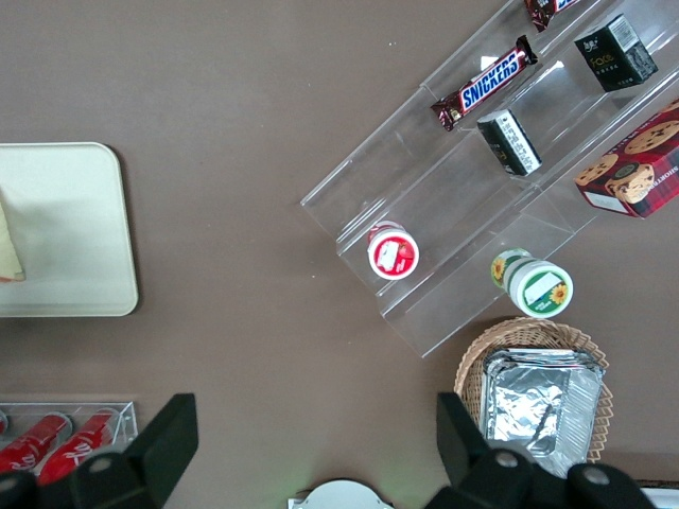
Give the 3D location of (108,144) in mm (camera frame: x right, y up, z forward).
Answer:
(-329, 148, 587)

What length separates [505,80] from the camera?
48.6 cm

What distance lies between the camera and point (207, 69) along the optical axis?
0.560 m

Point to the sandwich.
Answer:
[7, 252]

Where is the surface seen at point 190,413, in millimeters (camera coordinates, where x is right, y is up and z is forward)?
(-49, -51, 133)

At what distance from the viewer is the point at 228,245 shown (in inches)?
24.47

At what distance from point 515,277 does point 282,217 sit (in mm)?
337

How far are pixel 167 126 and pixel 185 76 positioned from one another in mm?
71

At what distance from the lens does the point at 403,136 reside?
575mm

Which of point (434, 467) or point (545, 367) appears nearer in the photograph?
point (545, 367)

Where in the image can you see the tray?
(64, 228)

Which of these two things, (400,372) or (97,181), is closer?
(97,181)

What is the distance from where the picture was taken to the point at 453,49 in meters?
0.548

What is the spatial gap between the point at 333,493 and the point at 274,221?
0.469 meters

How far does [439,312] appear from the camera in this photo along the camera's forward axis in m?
0.583

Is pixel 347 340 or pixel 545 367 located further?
pixel 347 340

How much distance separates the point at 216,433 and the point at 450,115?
24.05 inches

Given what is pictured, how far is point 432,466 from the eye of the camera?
71.9 cm

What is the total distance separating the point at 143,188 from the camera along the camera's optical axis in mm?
603
